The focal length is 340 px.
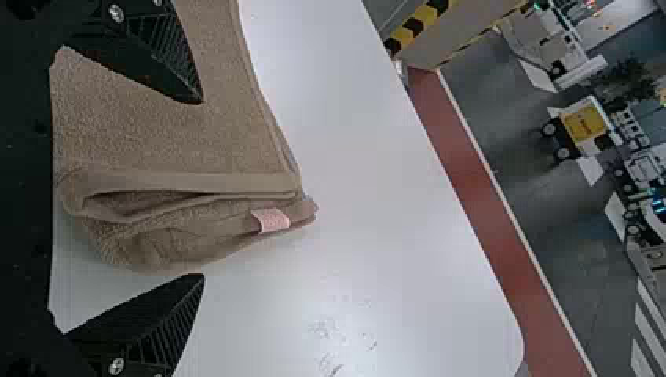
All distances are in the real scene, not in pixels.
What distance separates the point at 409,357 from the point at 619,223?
721.3 cm

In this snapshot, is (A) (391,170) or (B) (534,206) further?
(B) (534,206)

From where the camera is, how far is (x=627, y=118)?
11110mm

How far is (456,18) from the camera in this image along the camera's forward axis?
2217 mm

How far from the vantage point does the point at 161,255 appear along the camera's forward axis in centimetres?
21.1

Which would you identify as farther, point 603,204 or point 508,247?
point 603,204

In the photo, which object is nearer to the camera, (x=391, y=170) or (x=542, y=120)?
(x=391, y=170)

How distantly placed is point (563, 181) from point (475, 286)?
4958mm

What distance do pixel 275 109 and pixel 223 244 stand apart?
0.534 ft

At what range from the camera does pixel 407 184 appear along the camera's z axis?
17.46 inches

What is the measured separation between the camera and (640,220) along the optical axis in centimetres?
592.4

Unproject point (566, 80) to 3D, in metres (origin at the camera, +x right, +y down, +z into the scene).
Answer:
(5.136, -2.392, 7.610)

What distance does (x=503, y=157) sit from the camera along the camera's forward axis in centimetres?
335.7

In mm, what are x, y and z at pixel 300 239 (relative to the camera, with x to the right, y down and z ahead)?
(-33, 46, 300)

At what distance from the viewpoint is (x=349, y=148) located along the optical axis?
39.8 cm

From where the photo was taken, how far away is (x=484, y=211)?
2666 mm

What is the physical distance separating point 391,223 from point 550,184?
445.1 centimetres
